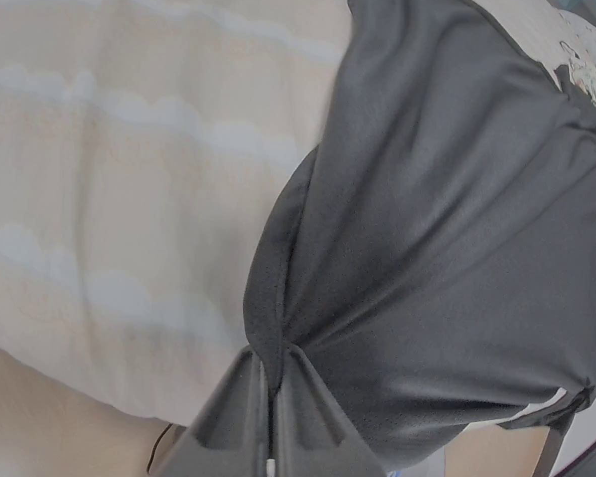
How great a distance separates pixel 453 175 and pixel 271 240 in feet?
0.327

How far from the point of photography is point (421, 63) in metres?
0.123

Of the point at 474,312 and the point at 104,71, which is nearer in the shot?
the point at 104,71

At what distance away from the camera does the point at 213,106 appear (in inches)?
4.11

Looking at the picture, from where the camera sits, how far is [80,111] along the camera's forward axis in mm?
83

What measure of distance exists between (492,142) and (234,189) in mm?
153

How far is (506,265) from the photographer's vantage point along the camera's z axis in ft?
0.452

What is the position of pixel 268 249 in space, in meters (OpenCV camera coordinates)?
(-0.011, 0.004, 0.097)

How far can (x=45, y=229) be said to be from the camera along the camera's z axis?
7.5 cm

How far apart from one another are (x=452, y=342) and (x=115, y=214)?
0.169 metres

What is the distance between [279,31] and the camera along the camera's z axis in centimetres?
12.3

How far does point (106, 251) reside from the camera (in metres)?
0.083

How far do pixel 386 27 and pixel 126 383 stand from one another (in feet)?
0.760

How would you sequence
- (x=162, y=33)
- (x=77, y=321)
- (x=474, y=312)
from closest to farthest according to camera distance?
(x=77, y=321)
(x=162, y=33)
(x=474, y=312)

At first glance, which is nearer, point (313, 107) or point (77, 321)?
point (77, 321)

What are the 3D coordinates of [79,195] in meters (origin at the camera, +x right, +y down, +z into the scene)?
(-0.086, -0.015, 0.081)

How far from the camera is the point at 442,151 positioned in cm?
12.4

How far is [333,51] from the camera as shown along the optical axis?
0.132 metres

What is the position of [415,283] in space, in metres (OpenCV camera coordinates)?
(0.054, 0.021, 0.115)

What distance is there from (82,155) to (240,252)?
79 mm

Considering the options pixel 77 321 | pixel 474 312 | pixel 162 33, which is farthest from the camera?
pixel 474 312

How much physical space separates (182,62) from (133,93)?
0.097ft
